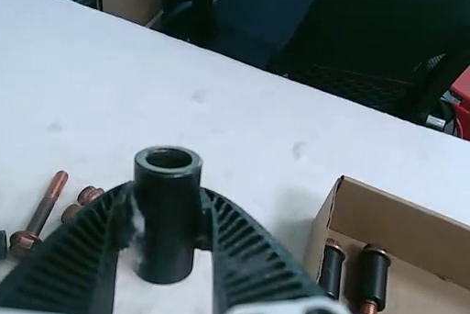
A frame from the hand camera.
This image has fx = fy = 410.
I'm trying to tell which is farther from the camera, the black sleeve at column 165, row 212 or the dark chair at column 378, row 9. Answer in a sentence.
I think the dark chair.
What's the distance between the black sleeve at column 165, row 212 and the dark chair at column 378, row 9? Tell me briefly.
26 inches or so.
